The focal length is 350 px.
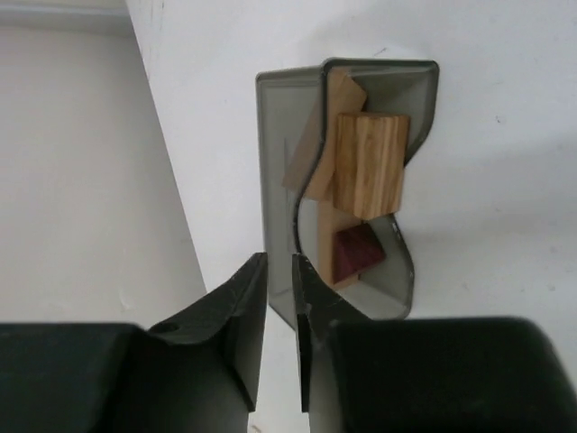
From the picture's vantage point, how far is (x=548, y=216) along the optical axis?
0.162 meters

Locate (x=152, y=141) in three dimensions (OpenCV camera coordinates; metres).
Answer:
(-0.244, -0.142, 0.621)

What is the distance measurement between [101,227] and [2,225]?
0.122 m

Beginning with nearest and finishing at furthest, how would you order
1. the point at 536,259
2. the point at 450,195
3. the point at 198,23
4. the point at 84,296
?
the point at 536,259 < the point at 450,195 < the point at 198,23 < the point at 84,296

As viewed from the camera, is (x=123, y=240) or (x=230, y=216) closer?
(x=230, y=216)

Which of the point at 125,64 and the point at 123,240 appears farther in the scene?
the point at 125,64

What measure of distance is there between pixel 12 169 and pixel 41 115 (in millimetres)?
92

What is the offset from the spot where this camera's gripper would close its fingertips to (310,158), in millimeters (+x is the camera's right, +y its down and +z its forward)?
(16, -48, 27)

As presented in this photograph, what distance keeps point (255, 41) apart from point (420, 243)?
21.9 centimetres

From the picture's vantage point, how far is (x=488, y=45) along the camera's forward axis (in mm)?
165

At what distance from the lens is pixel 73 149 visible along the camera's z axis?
21.41 inches

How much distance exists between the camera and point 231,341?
2.73 inches

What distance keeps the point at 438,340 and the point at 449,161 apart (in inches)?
7.20

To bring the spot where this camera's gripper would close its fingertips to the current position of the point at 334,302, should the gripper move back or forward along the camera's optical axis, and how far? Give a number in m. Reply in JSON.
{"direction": "back", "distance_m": 0.060}

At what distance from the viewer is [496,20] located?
160 mm

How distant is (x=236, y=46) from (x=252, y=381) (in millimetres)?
309

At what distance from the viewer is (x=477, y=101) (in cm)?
17.4

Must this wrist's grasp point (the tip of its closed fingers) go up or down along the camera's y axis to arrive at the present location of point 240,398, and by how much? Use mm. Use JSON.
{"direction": "down", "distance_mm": 25}

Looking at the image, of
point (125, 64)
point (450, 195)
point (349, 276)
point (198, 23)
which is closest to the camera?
point (450, 195)

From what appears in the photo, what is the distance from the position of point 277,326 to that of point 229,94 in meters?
0.254

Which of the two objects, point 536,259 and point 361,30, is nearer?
point 536,259

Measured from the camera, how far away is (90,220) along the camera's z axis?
0.545 meters

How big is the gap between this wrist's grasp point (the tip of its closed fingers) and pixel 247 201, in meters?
0.239

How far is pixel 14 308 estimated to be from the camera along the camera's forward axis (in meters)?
0.477

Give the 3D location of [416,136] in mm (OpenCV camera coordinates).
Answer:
(73, -49, 204)

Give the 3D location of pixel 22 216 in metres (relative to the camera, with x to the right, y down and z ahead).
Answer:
(-0.380, -0.008, 0.495)

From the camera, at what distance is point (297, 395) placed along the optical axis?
1.320 feet
